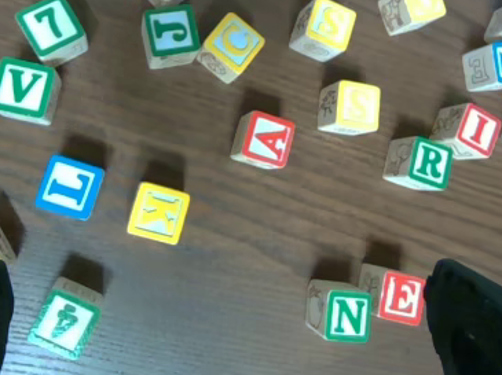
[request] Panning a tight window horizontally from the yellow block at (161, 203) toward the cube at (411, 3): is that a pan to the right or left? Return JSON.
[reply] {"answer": "right"}
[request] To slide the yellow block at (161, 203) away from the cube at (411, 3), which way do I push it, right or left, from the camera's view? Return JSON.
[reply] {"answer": "left"}
